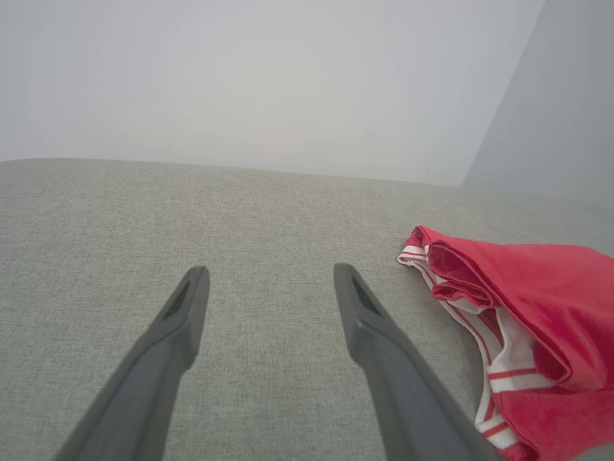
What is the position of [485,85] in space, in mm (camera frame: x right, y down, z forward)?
(354, -289, 639)

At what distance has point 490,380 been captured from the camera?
20.2 centimetres

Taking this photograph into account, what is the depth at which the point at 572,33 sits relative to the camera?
584mm

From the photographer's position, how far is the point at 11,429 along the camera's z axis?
5.72 inches

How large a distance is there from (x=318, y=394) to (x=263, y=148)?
0.53 metres

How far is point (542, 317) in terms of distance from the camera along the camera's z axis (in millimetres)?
206

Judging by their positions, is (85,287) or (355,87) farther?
(355,87)

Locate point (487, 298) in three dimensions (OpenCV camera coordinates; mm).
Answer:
(117, 44, 215)

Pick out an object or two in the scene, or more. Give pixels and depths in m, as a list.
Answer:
- garment (565, 326): 0.200 m

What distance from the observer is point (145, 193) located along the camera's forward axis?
0.34m

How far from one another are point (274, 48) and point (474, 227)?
1.442ft

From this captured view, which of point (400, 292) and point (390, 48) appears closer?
point (400, 292)

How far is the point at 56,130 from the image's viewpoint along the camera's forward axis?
541 millimetres

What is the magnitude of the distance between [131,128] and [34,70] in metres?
0.18

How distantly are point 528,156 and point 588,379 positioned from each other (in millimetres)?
656

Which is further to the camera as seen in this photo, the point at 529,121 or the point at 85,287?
the point at 529,121

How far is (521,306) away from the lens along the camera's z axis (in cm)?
20.6

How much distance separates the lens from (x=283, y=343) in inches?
8.37
